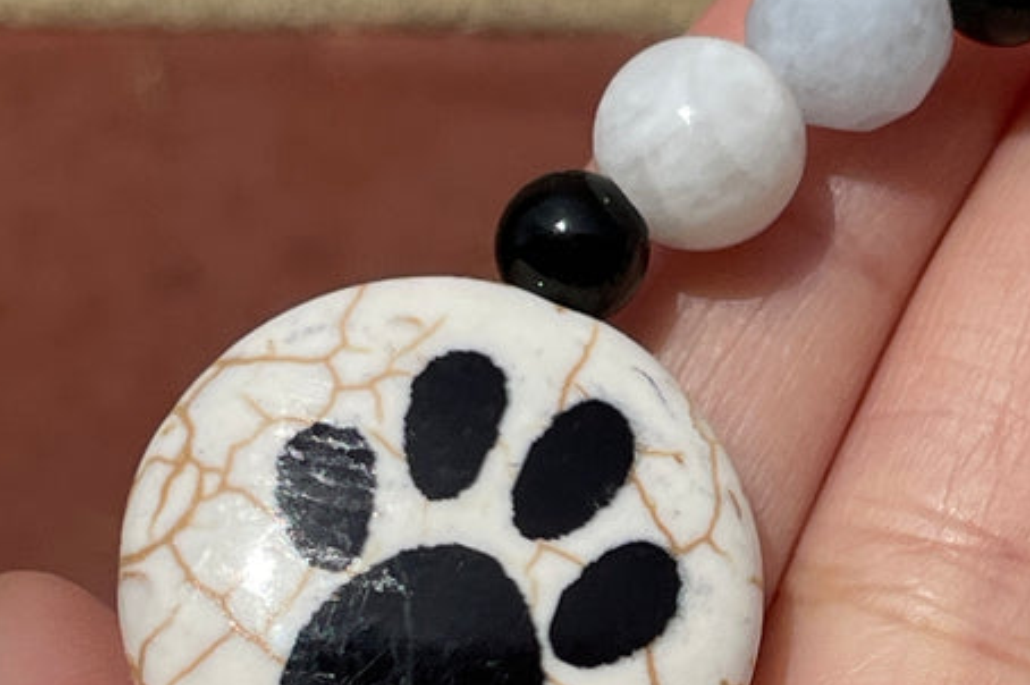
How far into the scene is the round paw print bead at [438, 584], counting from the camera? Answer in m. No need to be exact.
0.18m
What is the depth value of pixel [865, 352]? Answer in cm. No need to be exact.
19cm
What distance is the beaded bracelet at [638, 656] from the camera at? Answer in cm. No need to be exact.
18cm
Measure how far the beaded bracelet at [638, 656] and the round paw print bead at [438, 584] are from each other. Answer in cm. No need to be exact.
1cm
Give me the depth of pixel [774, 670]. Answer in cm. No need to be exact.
18cm
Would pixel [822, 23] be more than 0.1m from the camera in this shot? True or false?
True
